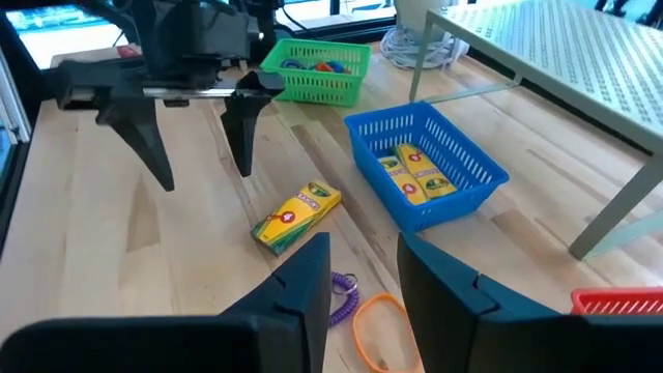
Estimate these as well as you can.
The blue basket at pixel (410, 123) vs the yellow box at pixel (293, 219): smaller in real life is the yellow box.
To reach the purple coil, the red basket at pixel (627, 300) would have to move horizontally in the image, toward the left.
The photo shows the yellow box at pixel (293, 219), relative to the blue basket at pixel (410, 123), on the left.
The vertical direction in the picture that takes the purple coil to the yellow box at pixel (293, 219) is up.
